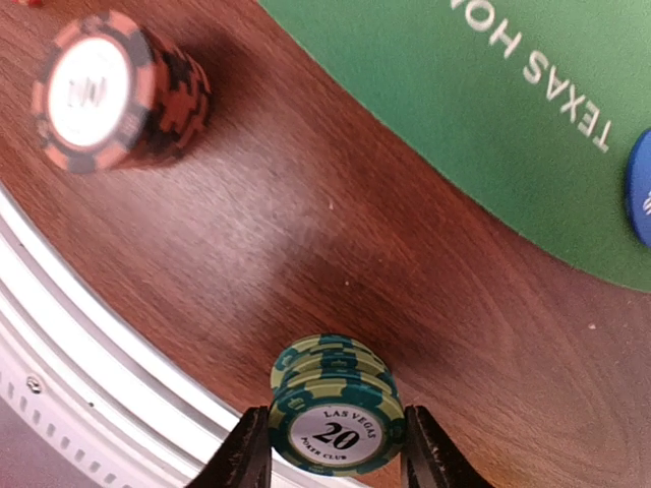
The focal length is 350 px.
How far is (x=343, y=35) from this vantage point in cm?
8.6

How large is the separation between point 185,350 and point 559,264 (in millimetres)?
138

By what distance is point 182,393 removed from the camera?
0.119m

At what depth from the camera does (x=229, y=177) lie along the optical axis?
99 mm

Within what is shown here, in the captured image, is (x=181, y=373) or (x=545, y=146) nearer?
(x=545, y=146)

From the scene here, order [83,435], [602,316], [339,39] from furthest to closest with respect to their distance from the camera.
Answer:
[83,435] > [602,316] > [339,39]

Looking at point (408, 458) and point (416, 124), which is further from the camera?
point (416, 124)

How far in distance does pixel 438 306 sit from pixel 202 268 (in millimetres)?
78

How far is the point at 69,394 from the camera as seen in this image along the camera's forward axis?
0.402 ft

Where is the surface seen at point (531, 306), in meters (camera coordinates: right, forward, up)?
(0.072, 0.108, -0.023)

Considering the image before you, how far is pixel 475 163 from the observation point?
94 millimetres

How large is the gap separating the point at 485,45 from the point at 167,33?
99 mm

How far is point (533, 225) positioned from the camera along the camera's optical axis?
0.322ft

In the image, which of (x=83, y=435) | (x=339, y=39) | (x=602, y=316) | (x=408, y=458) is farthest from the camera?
(x=83, y=435)

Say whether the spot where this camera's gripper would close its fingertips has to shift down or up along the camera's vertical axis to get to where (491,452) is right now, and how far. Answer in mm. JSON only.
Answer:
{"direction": "down", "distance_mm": 42}

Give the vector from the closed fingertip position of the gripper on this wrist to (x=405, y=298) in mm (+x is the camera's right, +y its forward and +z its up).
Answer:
(22, 15, 36)

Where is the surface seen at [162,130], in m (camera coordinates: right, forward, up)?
(-0.041, 0.074, 0.027)

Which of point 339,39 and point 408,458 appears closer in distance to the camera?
point 408,458

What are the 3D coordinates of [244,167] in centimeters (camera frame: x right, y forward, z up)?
(-2.5, 9.9, 2.2)

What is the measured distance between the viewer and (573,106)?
0.289 ft

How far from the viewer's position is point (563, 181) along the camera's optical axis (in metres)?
0.094

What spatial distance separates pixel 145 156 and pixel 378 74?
0.066 m

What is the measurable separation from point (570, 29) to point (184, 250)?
15.0 cm

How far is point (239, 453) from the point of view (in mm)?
64

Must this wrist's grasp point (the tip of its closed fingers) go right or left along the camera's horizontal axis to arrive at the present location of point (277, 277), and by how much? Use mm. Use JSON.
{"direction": "left", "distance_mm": 18}

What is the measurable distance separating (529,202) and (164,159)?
0.364 feet

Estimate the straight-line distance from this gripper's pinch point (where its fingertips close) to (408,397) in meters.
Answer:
0.037
